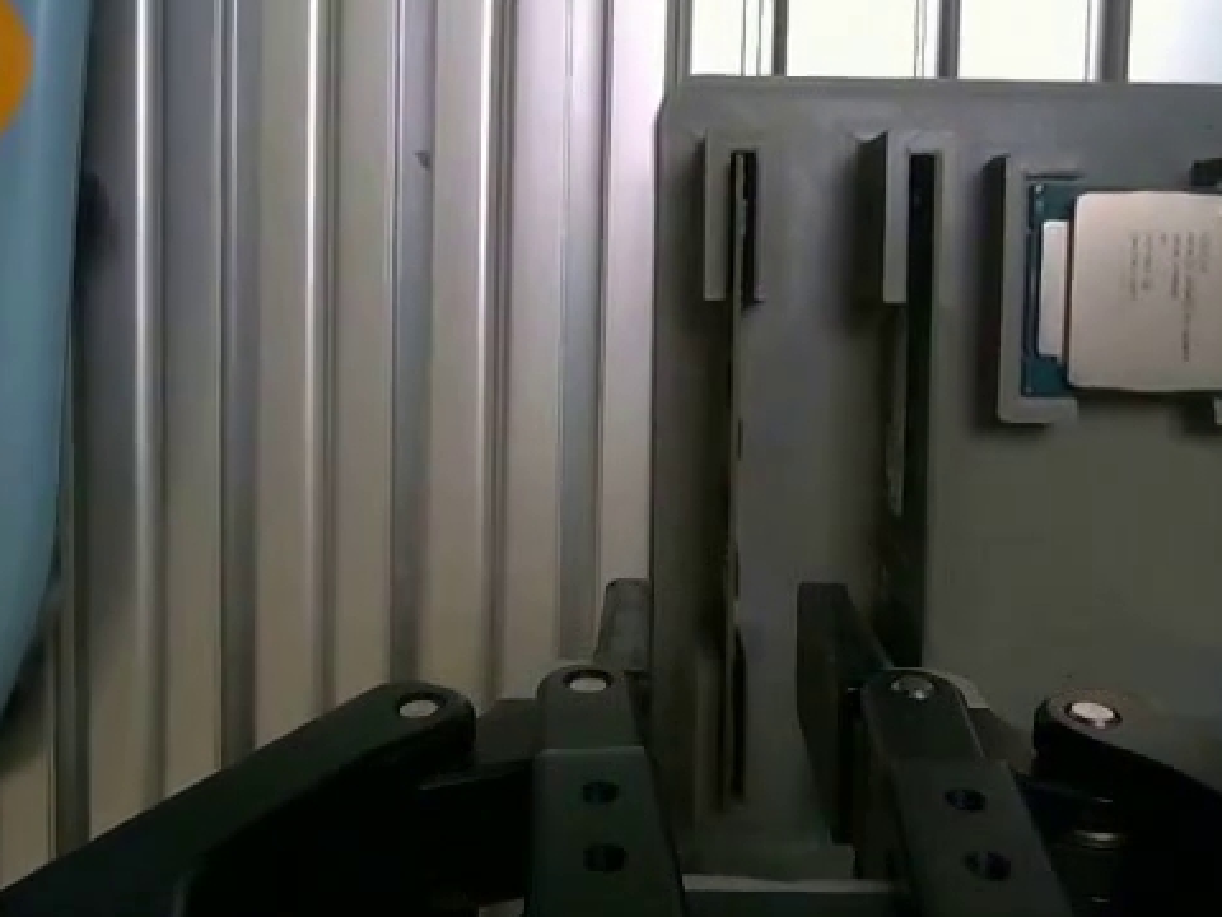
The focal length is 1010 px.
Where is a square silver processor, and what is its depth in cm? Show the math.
Position in the image: (1162, 255)
Edges: (1158, 192), (1158, 390)
Span in the image = 390 - 192 = 198 px
True span ≈ 4.2 cm
Distance from the camera = focal length × true span / span in the image = 1010 × 4.2 / 198 = 21.4 cm
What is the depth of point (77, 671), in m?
0.24
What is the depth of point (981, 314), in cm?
22.4
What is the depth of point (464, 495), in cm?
23.5
